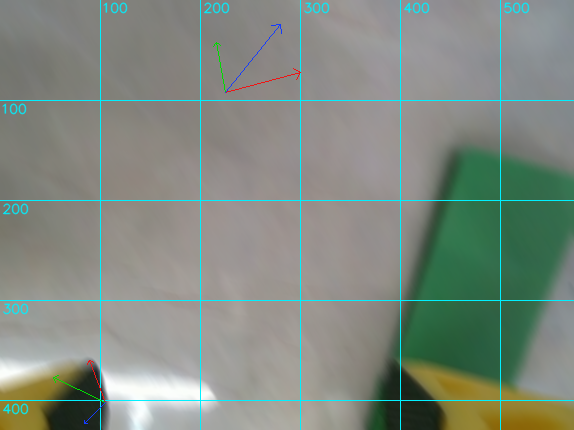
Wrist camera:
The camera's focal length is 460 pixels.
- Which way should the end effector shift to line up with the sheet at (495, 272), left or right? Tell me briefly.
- From what I can see, right.
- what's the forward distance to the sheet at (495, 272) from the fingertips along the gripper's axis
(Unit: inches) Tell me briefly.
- 4.1 inches forward.
